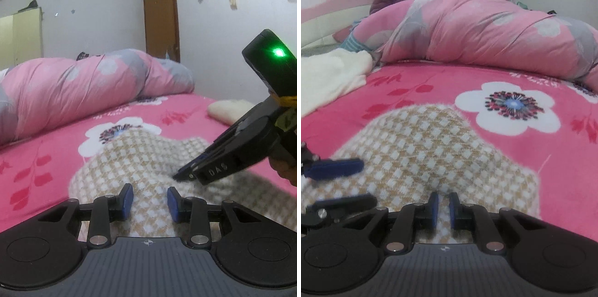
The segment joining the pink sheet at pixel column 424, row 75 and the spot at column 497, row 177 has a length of 453 millimetres.
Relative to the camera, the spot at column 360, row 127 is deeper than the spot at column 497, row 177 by 187 millimetres.
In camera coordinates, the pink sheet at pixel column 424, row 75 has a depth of 488 millimetres.
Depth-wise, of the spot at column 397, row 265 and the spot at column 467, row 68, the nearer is the spot at column 397, row 265.
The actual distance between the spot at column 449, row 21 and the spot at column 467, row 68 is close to 173 millimetres.
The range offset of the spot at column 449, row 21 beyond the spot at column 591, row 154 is 178 millimetres.
